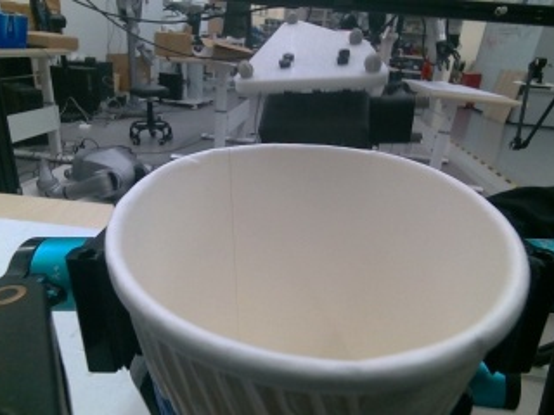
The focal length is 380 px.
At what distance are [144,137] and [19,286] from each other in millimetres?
3416

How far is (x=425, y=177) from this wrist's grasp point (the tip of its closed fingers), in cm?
4.1

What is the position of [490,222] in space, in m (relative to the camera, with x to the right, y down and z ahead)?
(0.041, 0.003, 0.074)

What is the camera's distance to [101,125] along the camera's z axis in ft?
11.061

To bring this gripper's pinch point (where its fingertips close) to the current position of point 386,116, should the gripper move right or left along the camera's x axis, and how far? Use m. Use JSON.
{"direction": "right", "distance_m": 0.034}

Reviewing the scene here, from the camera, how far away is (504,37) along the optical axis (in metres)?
3.668

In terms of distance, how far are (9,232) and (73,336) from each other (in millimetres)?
225

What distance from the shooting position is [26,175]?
2125 mm

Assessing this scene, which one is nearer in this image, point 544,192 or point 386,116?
point 386,116

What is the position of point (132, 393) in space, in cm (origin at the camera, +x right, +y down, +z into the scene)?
(-10.5, 13.5, 26.7)

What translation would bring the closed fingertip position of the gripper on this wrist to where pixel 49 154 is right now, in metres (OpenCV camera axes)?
(-1.522, -0.359, 2.317)

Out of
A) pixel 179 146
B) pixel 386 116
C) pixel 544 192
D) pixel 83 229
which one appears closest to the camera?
pixel 386 116

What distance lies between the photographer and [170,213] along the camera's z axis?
8.4 centimetres

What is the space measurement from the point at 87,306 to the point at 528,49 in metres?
4.359

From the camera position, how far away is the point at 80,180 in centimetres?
183.0

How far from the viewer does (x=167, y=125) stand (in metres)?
3.279

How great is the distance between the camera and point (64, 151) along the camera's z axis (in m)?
2.520

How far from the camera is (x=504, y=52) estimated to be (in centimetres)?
366.4

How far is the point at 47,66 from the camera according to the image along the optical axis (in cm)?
253.1

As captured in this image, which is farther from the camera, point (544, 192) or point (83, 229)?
point (83, 229)

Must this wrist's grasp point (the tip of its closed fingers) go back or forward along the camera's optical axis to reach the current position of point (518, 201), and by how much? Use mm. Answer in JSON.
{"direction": "forward", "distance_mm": 183}

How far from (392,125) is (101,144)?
309.4 cm

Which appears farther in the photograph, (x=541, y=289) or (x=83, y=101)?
(x=83, y=101)

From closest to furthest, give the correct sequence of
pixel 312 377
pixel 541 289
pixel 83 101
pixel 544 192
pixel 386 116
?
pixel 312 377
pixel 541 289
pixel 386 116
pixel 544 192
pixel 83 101

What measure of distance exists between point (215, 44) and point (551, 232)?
8.339 ft

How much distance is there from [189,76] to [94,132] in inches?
55.66

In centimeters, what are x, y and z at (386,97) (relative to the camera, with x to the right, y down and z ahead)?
(3.9, -3.9, 13.4)
